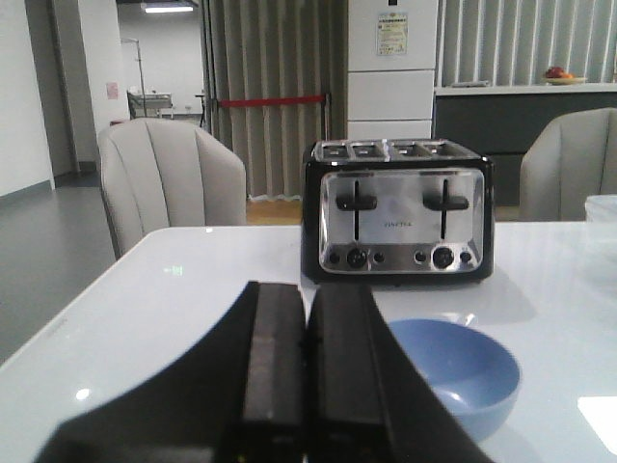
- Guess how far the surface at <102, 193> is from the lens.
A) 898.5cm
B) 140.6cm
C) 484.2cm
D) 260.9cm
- B)
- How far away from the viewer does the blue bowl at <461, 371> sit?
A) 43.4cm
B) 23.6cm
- A)
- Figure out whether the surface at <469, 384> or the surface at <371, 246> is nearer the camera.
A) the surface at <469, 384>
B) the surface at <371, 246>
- A)
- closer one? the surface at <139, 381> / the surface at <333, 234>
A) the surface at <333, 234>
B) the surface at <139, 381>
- B)
